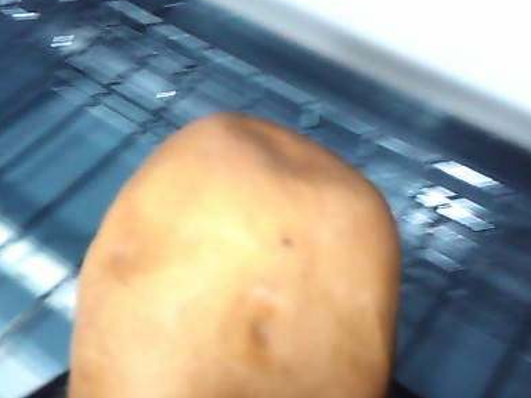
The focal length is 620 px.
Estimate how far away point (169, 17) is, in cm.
28.6
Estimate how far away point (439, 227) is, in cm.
28.5
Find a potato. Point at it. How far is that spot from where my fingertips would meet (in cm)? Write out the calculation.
Where the fingertips would meet: at (230, 384), depth ≈ 13.4 cm
Potato: at (234, 339), depth ≈ 9.0 cm
Ahead = object depth − fingertip depth = 9.0 − 13.4 = -4.4 cm
Right of the fingertips ≈ 0.1 cm
Down from the fingertips ≈ -1.5 cm
Total distance = √(ahead² + right² + down²) = √((-4.4)² + 0.1² + (-1.5)²) = 4.6 cm
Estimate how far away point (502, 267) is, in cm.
27.1
